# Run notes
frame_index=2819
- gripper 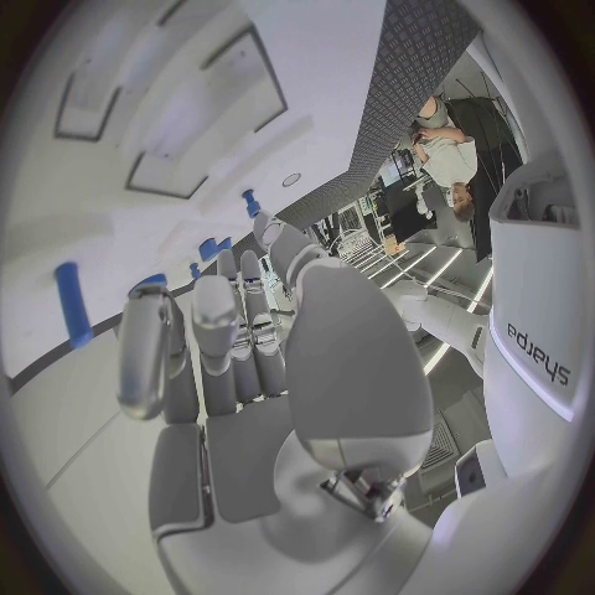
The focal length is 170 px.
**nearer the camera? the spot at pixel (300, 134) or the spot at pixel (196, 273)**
The spot at pixel (300, 134)

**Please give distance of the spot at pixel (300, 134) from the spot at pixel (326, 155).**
6.5 cm

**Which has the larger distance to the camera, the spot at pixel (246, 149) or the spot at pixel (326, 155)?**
The spot at pixel (326, 155)

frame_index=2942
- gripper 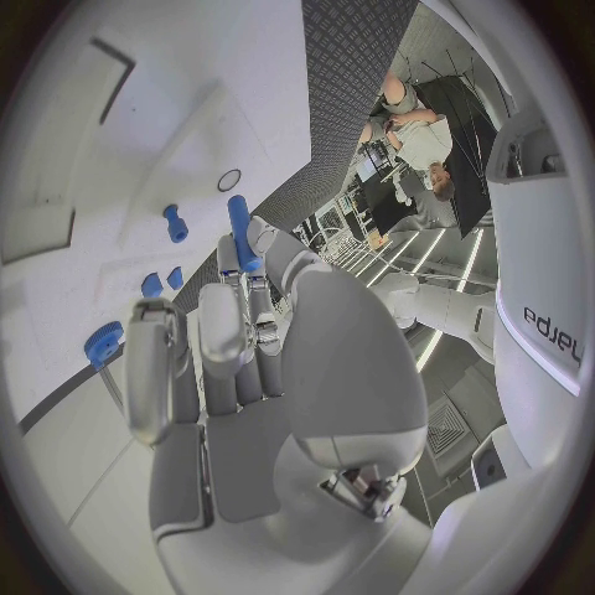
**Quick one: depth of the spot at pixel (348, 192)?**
252.0 cm

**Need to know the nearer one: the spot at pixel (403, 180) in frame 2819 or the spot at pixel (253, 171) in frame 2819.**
The spot at pixel (253, 171) in frame 2819

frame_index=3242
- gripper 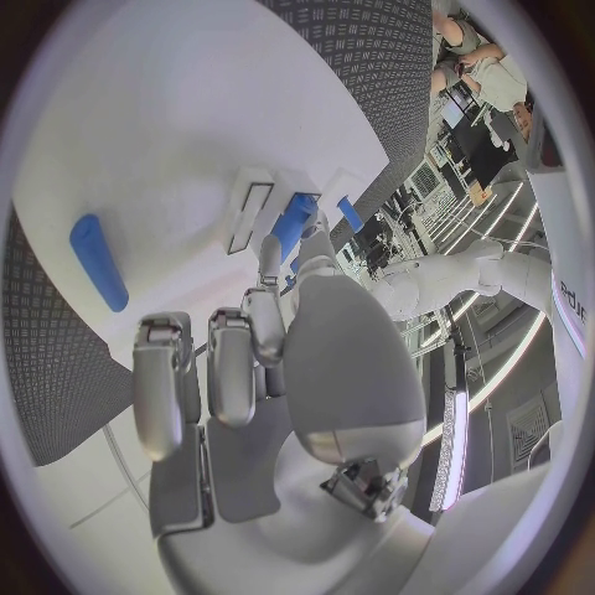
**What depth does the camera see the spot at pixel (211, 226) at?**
10.6 cm

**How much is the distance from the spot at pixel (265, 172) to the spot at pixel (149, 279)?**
10.2 cm

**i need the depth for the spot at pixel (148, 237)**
7.2 cm

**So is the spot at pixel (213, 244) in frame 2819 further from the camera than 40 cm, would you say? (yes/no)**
No

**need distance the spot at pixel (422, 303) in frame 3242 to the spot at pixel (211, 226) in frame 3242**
40.1 cm

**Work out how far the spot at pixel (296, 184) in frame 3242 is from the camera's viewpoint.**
11.5 cm

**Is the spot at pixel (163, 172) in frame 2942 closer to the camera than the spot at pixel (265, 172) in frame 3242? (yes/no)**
Yes

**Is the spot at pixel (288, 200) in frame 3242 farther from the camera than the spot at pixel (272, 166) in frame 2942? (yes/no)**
No

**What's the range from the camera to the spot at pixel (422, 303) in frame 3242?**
30.2 cm

